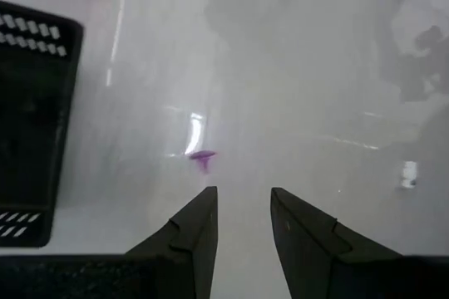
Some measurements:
Q1. Tell me the sideways distance I'd have to cover to line up with the black basket seen at (16, 42). In centimetres, please.
A1. left by 16.9cm

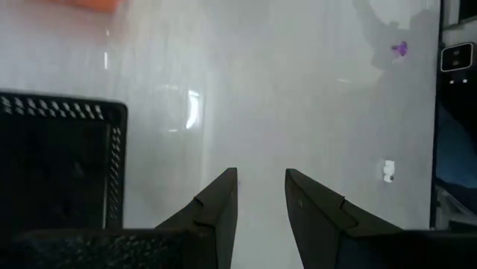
Q2. Tell me the sideways distance I'd have to cover to line up with the black basket seen at (63, 133). In centimetres, please.
A2. left by 16.5cm

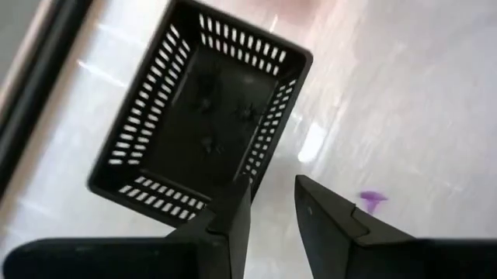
Q3. Tell me the sideways distance I'd have to cover to line up with the black basket seen at (214, 89). In centimetres, please.
A3. left by 4.3cm

